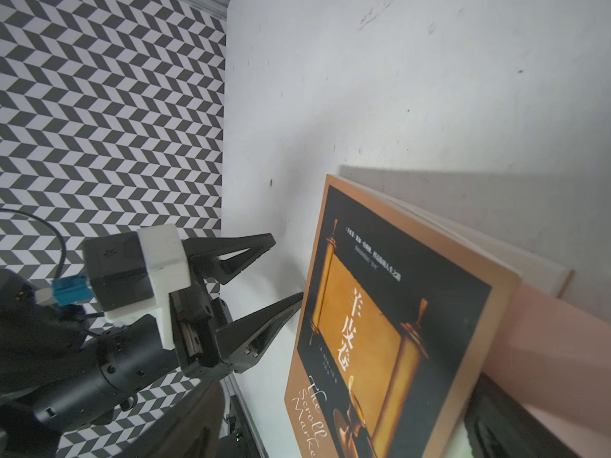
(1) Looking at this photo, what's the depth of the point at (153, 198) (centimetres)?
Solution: 55.7
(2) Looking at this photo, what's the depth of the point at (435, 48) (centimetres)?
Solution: 12.3
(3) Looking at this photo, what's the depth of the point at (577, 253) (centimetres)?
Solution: 7.8
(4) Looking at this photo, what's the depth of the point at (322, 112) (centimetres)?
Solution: 21.0
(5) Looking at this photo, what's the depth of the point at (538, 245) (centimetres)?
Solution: 8.6
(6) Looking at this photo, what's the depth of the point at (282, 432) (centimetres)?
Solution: 26.4
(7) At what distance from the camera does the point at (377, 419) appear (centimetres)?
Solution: 11.4
